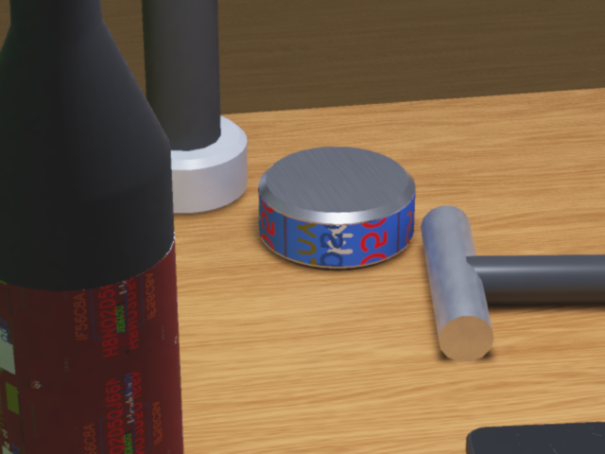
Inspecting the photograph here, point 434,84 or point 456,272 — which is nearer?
point 456,272

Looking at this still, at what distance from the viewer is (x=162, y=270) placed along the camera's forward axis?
64.0 centimetres

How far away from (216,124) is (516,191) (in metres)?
0.177

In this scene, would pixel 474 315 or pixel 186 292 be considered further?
pixel 186 292

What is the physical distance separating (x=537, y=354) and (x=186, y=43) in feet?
0.832

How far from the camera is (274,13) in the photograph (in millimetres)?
3283

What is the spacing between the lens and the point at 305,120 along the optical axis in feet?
3.548

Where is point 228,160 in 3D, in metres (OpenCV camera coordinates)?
(-0.041, -0.037, 0.967)

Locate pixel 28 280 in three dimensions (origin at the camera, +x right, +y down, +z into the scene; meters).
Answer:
(-0.097, 0.019, 0.619)

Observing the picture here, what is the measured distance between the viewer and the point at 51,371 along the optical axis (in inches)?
25.07

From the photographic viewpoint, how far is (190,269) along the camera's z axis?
36.42 inches

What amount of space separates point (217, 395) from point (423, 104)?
340 millimetres

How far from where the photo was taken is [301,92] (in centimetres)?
298.0

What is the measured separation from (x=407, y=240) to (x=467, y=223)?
3.5 cm

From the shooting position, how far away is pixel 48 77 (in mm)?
597

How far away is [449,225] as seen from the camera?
91.2 centimetres

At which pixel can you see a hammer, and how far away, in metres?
(493, 282), 0.878 metres

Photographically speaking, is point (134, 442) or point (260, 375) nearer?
point (134, 442)
